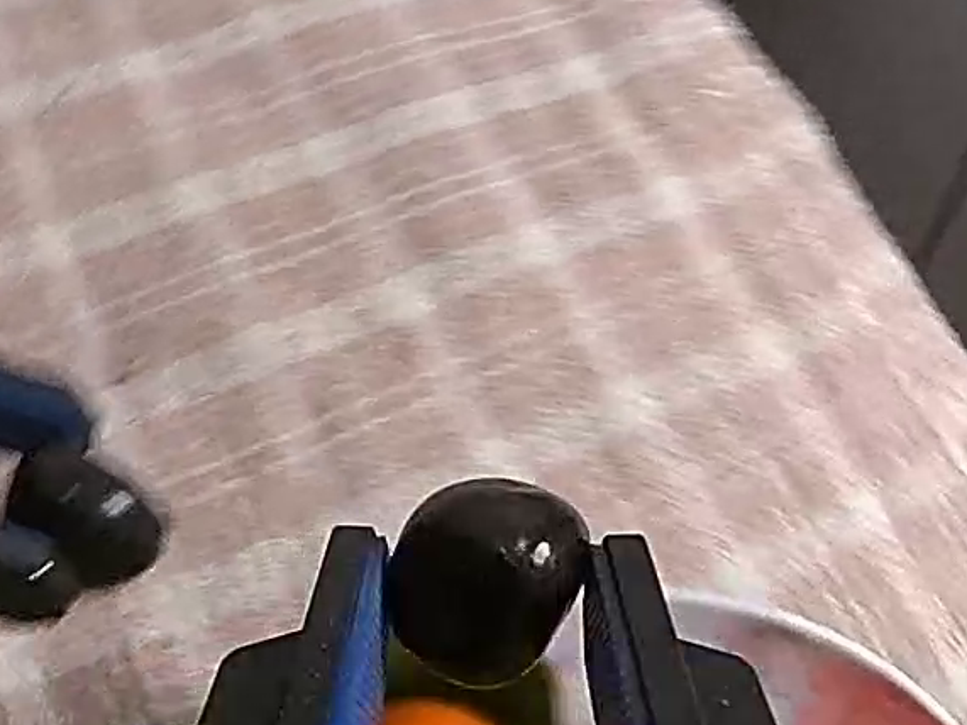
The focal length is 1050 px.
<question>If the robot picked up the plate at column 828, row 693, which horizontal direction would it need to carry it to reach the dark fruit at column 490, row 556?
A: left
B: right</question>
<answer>A</answer>
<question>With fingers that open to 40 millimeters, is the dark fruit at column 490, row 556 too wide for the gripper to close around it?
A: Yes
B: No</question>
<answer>B</answer>
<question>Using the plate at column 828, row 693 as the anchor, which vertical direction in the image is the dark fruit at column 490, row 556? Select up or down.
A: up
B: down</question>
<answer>A</answer>
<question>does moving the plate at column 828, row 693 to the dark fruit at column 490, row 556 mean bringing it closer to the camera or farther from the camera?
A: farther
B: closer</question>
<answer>B</answer>
